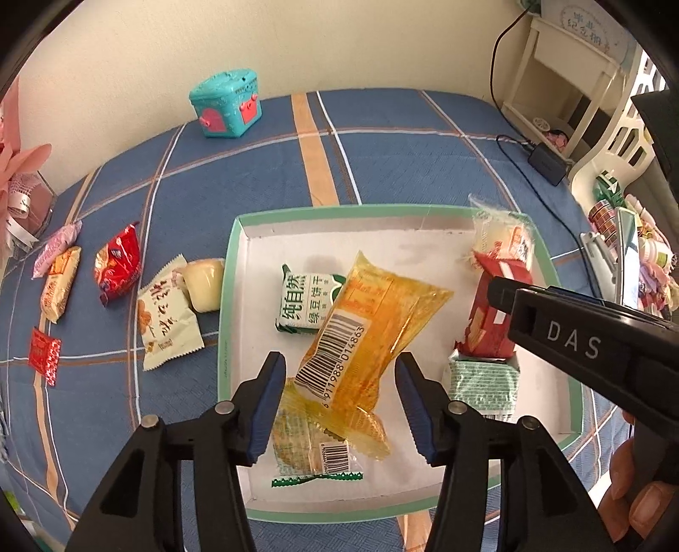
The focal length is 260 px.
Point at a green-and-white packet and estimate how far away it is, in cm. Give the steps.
Pixel: (304, 304)
Opposite edges: (301, 332), (313, 273)
Size in the image = √((313 − 301)² + (332 − 273)²) = 60 px
Physical size ≈ 4.2 cm
Distance from the camera = focal length × physical size ÷ size in the image = 260 × 4.2 ÷ 60 = 18.2 cm
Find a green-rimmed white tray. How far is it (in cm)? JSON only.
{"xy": [225, 323], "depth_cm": 16.9}
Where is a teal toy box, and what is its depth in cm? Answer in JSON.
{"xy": [227, 104], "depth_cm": 24.1}
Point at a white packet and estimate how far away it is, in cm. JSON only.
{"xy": [168, 319], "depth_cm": 17.8}
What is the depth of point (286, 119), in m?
0.305
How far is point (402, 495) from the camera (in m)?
0.143
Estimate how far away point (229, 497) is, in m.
0.042
